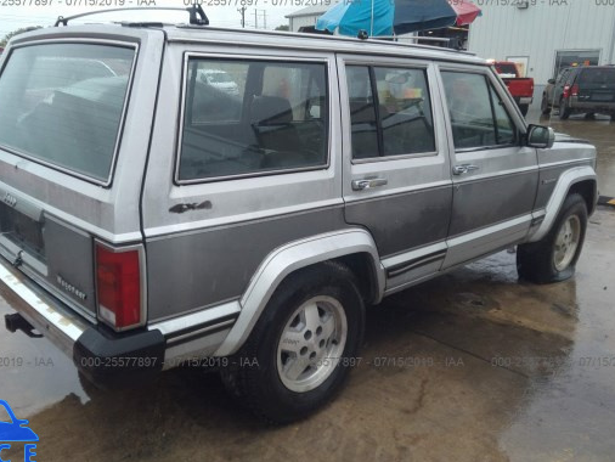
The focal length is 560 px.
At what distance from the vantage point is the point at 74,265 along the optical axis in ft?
7.31

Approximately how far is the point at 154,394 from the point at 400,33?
20.6ft

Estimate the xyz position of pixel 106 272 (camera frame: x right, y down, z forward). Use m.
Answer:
(-0.76, 0.16, 2.06)

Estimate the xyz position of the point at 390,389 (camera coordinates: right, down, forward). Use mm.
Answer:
(465, 891, 3195)

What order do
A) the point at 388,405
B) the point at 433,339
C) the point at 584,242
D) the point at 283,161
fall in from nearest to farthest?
the point at 283,161 → the point at 388,405 → the point at 433,339 → the point at 584,242

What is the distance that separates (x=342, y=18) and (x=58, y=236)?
19.2 feet

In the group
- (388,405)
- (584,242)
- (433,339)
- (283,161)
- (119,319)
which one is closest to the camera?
(119,319)

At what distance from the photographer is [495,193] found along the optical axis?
3.79 m

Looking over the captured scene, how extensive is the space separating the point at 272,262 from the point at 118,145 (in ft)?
2.70

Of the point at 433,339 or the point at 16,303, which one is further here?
the point at 433,339

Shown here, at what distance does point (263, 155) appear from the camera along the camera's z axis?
2.48 m

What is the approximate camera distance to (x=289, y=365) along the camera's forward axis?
110 inches

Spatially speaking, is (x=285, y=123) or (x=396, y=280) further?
(x=396, y=280)

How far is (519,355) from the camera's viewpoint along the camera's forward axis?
11.9 feet

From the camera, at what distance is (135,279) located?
2054mm

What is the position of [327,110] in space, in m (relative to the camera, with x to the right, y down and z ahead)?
(0.10, -0.59, 2.72)

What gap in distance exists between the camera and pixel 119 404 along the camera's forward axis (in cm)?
296

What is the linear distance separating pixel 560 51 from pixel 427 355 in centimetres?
2379

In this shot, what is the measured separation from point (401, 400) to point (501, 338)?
1.11m

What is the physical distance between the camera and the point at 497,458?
268 cm

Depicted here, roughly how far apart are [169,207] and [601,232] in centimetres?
558

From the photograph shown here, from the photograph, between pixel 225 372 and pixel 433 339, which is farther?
pixel 433 339

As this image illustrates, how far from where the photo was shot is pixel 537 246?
463 centimetres
